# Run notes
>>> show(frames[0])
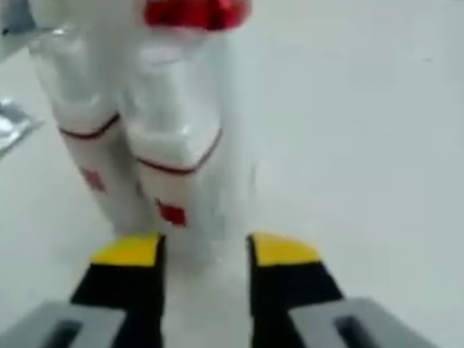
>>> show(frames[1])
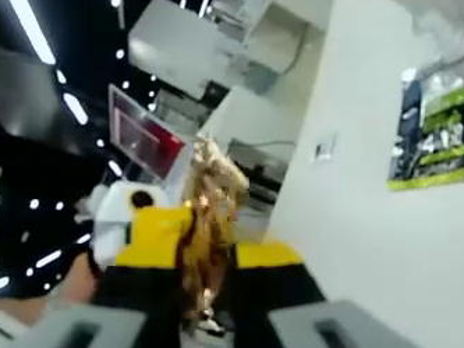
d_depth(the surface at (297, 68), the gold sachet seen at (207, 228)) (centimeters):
316.8
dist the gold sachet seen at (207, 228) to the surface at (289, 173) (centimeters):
48.5
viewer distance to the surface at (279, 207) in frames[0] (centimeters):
18.3
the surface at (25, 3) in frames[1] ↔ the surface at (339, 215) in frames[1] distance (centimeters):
243.6
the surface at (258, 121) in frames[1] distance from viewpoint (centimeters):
213.7
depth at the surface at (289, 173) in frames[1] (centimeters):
59.4
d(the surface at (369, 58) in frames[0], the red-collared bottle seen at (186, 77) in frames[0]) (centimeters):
31.3
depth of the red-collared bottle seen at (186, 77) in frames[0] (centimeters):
8.5
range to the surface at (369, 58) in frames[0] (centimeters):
31.3
